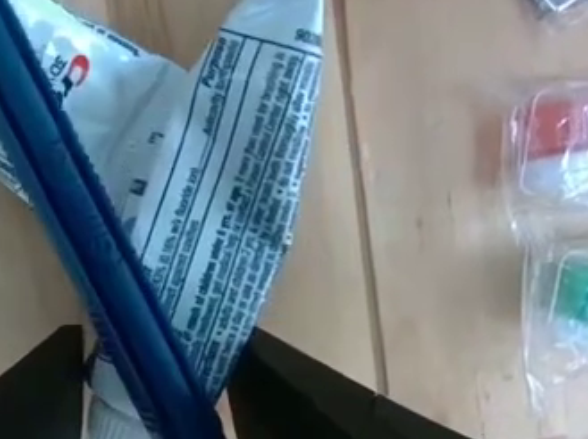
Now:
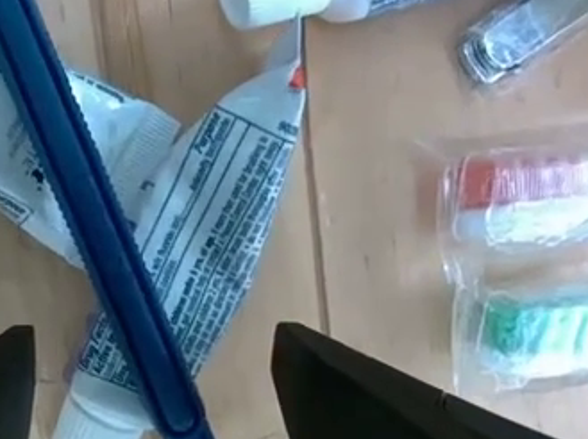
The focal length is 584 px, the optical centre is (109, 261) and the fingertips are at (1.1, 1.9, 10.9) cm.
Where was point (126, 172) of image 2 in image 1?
[139, 129]
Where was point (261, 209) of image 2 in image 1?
[290, 143]
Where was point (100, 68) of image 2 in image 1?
[111, 17]
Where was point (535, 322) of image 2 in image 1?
out of view
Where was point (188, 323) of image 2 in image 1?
[220, 292]
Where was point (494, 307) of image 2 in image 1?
[571, 270]
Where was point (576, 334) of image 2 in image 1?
out of view
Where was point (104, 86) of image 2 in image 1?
[116, 37]
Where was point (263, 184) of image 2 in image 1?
[288, 111]
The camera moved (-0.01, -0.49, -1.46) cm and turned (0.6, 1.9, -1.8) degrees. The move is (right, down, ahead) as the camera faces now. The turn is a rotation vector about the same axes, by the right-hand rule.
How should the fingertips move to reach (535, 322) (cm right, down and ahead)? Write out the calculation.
Match in image 1: out of view, so can't triangulate
Depth by eye: about 12.9 cm
Right of the camera = (x - centre x) * depth / focal length = (535 - 109) * 12.9 / 584 = 9.4 cm
Down from the camera = (y - centre y) * depth / focal length = (322 - 261) * 12.9 / 584 = 1.3 cm
Offset = (right, down, depth) - fingertips = (9.4, 1.3, 12.9) - (1.1, 1.9, 10.9) = (8.3, -0.6, 2.0) cm
Would the fingertips close on that exact spot? no
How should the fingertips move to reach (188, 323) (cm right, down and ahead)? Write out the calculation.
Match in image 1: (220, 292)
Lens distortion: small
With the camera's turn undone = (220, 292) rotated by (-0.6, -1.9, 1.8) degrees = (199, 301)
Disparity in y = 301 - 323 = -22 px
Pixels from centre = 301 - 261 = 40 px
Depth = (focal length * move down - pixels from centre * move ahead) / disparity = (584 * (-0.49) - 40 * (-1.46)) / (-22) = (-286.16 - (-58.4)) / (-22) = -227.76 / (-22) = 10.4 cm
Right of the camera = (x - centre x) * depth / focal length = (188 - 109) * 10.4 / 584 = 1.4 cm
Down from the camera = (y - centre y) * depth / focal length = (323 - 261) * 10.4 / 584 = 1.1 cm
Offset = (right, down, depth) - fingertips = (1.4, 1.1, 10.4) - (1.1, 1.9, 10.9) = (0.3, -0.8, -0.5) cm
Would the fingertips close on that exact spot? yes
